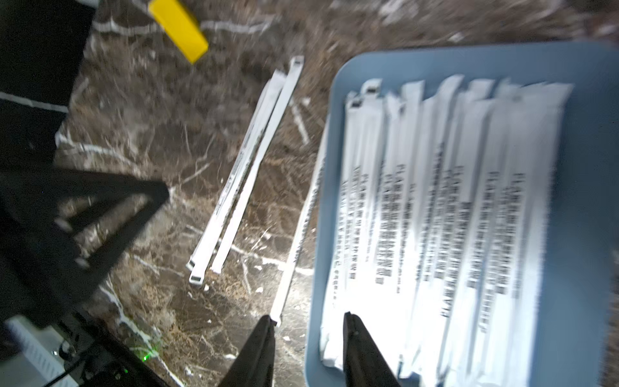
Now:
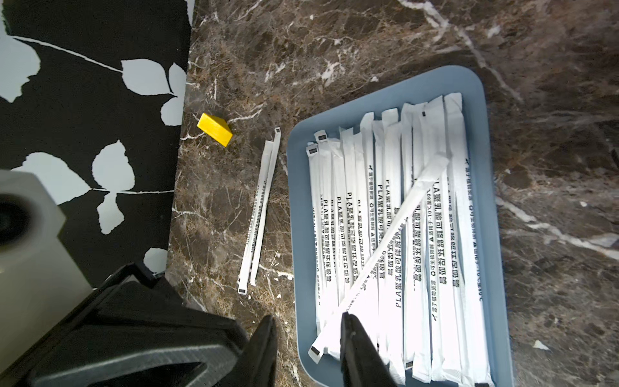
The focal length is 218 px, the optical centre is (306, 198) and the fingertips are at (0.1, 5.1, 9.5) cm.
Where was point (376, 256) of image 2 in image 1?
[424, 254]
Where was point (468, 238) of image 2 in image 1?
[537, 248]
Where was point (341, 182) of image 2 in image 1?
[392, 155]
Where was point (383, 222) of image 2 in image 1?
[442, 216]
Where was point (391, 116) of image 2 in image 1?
[482, 90]
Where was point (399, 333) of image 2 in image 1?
[438, 345]
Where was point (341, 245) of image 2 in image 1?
[378, 237]
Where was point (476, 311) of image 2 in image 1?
[530, 324]
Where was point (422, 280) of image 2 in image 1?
[476, 288]
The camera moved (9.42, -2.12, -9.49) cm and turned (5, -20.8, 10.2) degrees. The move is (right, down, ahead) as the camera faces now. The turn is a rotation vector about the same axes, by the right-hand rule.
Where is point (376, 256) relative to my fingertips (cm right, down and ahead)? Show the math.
In image 1: (424, 254)
Lens distortion: small
Corrected for the turn = (424, 254) rotated by (-5, 20.8, -10.2) degrees = (580, 260)
Disparity in x = 580 - 376 = 204 px
Pixels from centre = 580 - 306 = 274 px
Depth = (focal length × move right - pixels from centre × move ahead) / disparity = (218 × 9.42 - 274 × (-9.49)) / 204 = (2053.56 - (-2600.26)) / 204 = 4653.82 / 204 = 22.8 cm
Right of the camera ≈ 7.4 cm
Down from the camera ≈ 5.6 cm
Offset = (right, down, depth) - fingertips = (7.4, 5.6, 22.8) - (0.1, 5.1, 9.5) = (7.3, 0.5, 13.3) cm
Between the fingers? no
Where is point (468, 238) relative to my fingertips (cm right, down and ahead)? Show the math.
In image 1: (537, 248)
Lens distortion: small
Corrected for the turn = (537, 248) rotated by (-5, 20.8, -10.2) degrees = (861, 230)
Disparity in x = 861 - 468 = 393 px
Pixels from centre = 861 - 306 = 555 px
Depth = (focal length × move right - pixels from centre × move ahead) / disparity = (218 × 9.42 - 555 × (-9.49)) / 393 = (2053.56 - (-5266.95)) / 393 = 7320.51 / 393 = 18.6 cm
Right of the camera ≈ 13.9 cm
Down from the camera ≈ 3.2 cm
Offset = (right, down, depth) - fingertips = (13.9, 3.2, 18.6) - (0.1, 5.1, 9.5) = (13.8, -1.9, 9.1) cm
Between the fingers? no
